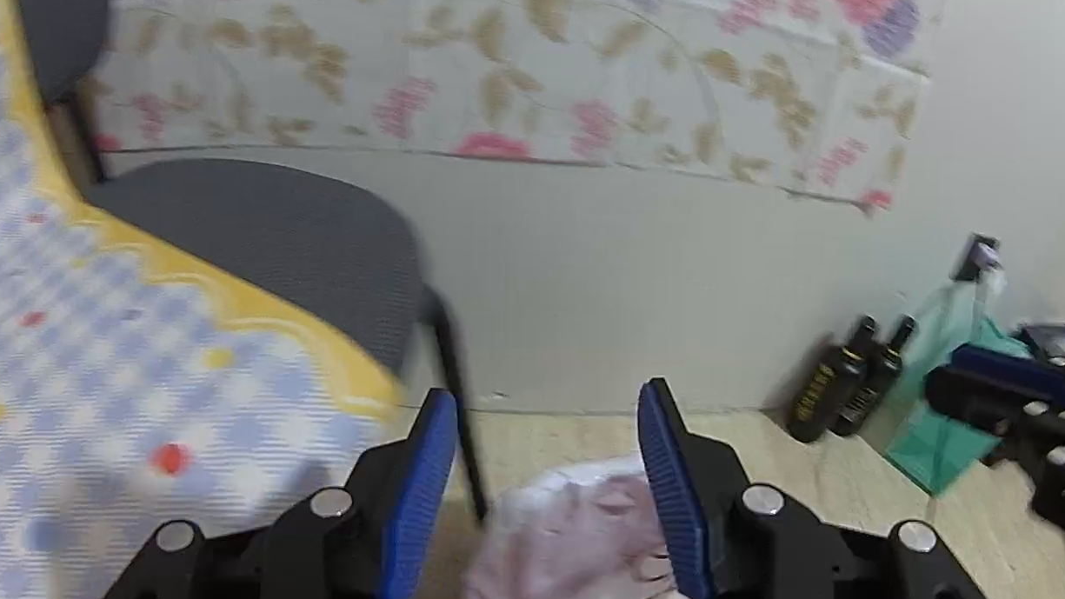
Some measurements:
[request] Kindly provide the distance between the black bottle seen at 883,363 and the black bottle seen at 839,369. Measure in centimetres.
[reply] The straight-line distance between the black bottle seen at 883,363 and the black bottle seen at 839,369 is 9.0 cm.
